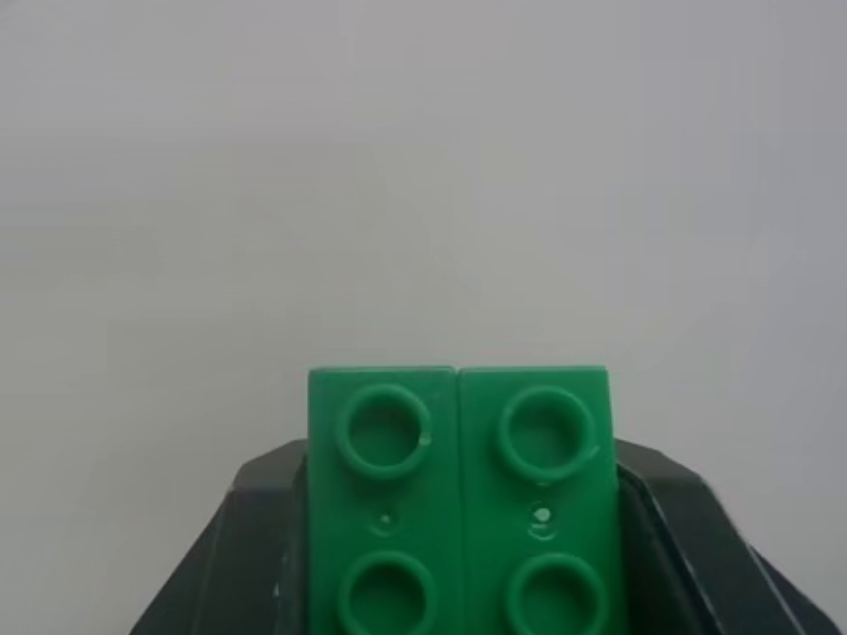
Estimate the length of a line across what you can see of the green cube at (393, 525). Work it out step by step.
Real size ~ 1.6 cm
Opposite edges: (310, 526), (462, 525)
Apparent size = sqrt((462 - 310)**2 + (526 - 525)**2) = 152 px
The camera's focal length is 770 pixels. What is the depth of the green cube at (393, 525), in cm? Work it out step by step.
Depth = focal length * real size / apparent size = 770 * 1.6 / 152 = 8.1 cm
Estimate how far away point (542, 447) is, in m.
0.080
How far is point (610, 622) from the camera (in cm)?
7.5
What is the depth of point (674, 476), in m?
0.078
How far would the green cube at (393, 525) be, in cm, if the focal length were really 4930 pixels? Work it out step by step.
Depth = focal length * real size / apparent size = 4930 * 1.6 / 152 = 51.9 cm
